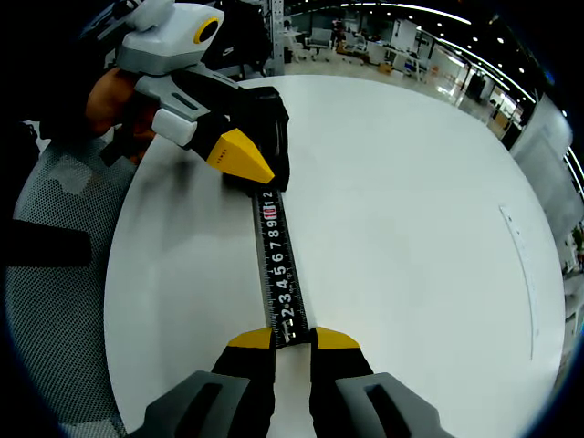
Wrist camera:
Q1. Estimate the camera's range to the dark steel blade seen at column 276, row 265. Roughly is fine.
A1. Approx. 13 centimetres.

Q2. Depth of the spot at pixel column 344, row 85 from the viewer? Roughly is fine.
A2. Approx. 34 centimetres.

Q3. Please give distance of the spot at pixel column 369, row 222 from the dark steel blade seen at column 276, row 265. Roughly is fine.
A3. Approx. 10 centimetres.

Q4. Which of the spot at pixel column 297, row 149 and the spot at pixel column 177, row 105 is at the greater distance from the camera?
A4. The spot at pixel column 297, row 149.

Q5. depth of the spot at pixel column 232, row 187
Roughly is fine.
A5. Approx. 19 centimetres.

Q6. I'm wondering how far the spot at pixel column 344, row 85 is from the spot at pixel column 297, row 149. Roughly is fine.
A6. Approx. 30 centimetres.

